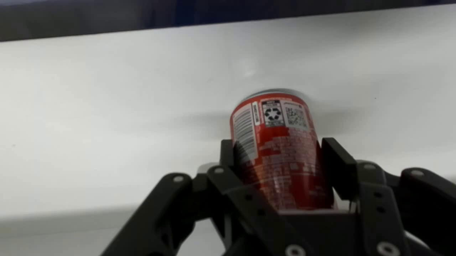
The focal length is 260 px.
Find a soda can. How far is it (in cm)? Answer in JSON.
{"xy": [277, 142], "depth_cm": 14.5}
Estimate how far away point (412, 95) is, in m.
0.187
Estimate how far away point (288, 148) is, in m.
0.143
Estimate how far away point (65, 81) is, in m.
0.156
